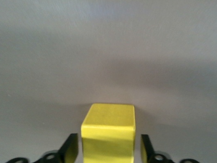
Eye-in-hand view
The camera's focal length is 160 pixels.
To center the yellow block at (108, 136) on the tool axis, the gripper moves 0.1 cm to the left and 1.5 cm up.
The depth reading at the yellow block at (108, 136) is 14.4 cm.
